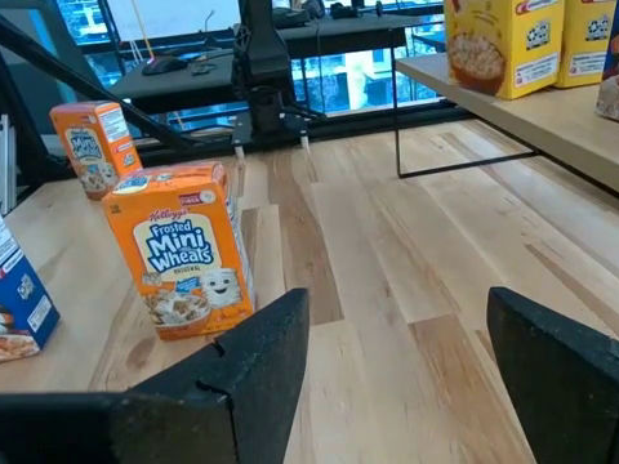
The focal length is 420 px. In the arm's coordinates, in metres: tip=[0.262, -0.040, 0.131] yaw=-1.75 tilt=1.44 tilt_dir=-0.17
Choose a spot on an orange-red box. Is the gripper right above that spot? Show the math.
Orange-red box: pixel (182, 263)
Spot straight below the gripper: below the image
Error right in the image ≈ -0.145 m
Error up in the image ≈ 0.158 m
Image right, in the arm's axes = (cos(yaw), sin(yaw)) = (cos(-1.75), sin(-1.75)) = (-0.178, -0.984)
Image up, in the arm's axes = (-sin(yaw), cos(yaw)) = (0.984, -0.178)
Move = error right × image right + error up × image up = -0.145 × (-0.178, -0.984) + 0.158 × (0.984, -0.178) = (0.181, 0.115) m
New position = tip + move = (0.262, -0.040) + (0.181, 0.115) = (0.443, 0.075) m
Distance to move = √(0.181² + 0.115²) = 0.214 m
Lined up (within 0.02 m)? 0.214 ≥ 0.02, so no
